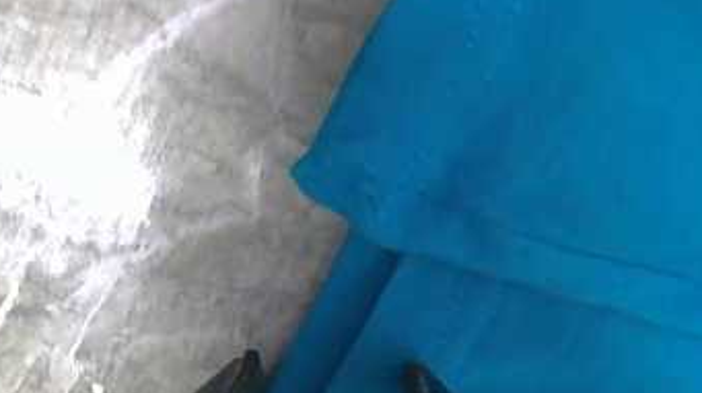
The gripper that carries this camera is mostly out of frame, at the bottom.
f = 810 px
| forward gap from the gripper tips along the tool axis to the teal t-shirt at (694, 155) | 2.3 centimetres. |
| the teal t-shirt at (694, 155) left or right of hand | Right. |
